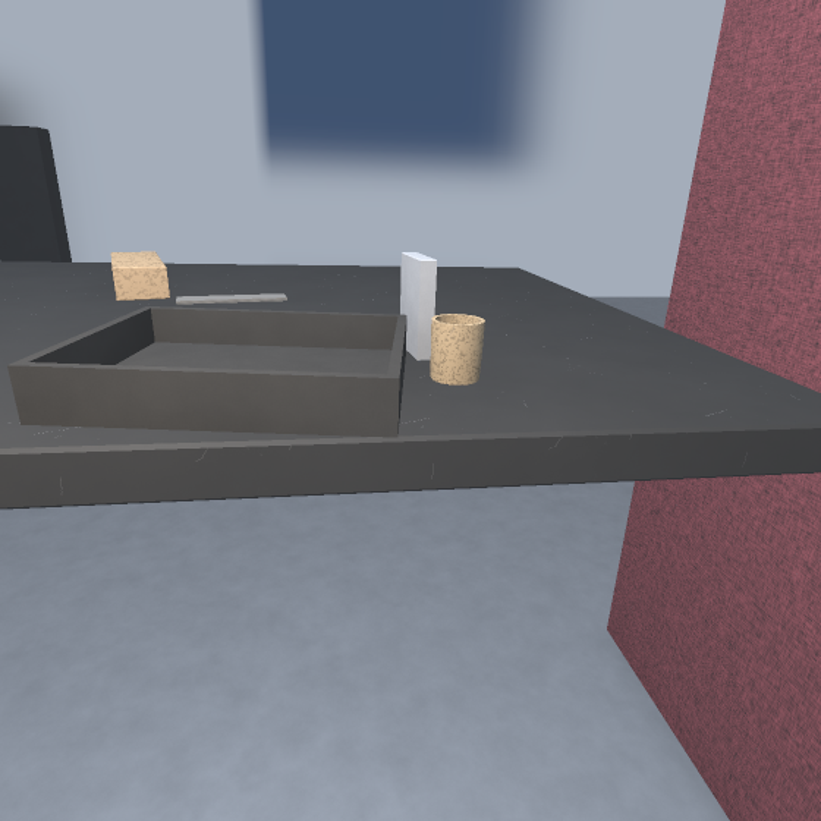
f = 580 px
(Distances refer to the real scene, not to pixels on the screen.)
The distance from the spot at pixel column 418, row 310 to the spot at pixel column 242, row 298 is 10.3 inches.
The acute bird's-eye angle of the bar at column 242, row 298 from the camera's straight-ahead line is 70°.
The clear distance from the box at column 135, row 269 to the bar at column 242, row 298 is 0.4 inches.
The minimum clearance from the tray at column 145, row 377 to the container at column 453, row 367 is 0.6 inches.
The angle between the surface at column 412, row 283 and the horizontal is 90°.
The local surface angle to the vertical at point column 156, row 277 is 0°.
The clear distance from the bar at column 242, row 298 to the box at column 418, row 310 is 7.9 inches.
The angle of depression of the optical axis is 21°.
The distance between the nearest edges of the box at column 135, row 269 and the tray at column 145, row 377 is 7.6 inches.
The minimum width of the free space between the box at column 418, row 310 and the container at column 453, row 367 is 0.9 inches.
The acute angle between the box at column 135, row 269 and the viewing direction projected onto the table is 27°.
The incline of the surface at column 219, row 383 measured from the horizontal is 90°.
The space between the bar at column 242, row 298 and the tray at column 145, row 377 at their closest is 6.4 inches.
